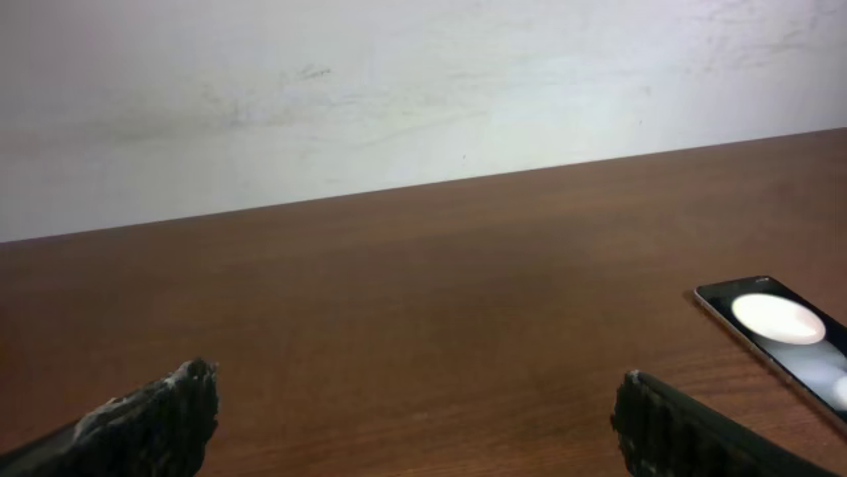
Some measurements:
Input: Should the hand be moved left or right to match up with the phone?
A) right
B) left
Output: A
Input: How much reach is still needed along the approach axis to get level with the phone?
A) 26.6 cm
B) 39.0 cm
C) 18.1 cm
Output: C
